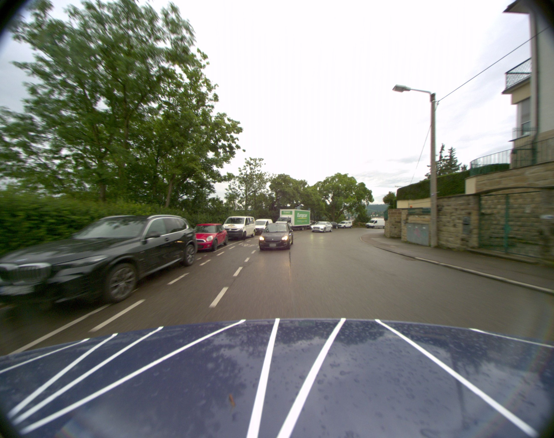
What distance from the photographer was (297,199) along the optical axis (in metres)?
31.2

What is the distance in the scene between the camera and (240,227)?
15.3m

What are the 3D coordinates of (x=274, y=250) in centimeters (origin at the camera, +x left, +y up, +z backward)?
(19, -153, -1000)

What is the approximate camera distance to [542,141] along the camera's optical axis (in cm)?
938

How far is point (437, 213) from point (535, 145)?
5.58 m

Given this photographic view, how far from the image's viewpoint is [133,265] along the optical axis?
13.8 feet

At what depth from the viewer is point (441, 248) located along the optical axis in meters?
10.0

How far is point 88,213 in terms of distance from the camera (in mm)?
7413

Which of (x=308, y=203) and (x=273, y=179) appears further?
(x=308, y=203)

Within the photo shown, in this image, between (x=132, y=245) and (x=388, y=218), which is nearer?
(x=132, y=245)

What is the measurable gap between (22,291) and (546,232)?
12346 millimetres

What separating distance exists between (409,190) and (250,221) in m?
18.6

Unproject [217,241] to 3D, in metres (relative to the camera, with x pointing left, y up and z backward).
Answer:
(3.26, -1.08, -10.48)

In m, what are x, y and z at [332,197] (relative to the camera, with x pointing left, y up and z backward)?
(-14.64, 6.45, -52.48)

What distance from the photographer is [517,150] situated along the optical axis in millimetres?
11107

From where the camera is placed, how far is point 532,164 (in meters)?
9.65

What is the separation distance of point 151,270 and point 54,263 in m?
1.74

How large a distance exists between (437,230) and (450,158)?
30424mm

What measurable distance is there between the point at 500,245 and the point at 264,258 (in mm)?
10296

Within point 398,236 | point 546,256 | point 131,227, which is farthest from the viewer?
point 398,236

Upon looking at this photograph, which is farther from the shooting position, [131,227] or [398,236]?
[398,236]

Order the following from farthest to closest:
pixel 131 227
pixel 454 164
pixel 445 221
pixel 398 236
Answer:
1. pixel 454 164
2. pixel 398 236
3. pixel 445 221
4. pixel 131 227

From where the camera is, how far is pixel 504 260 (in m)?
6.89
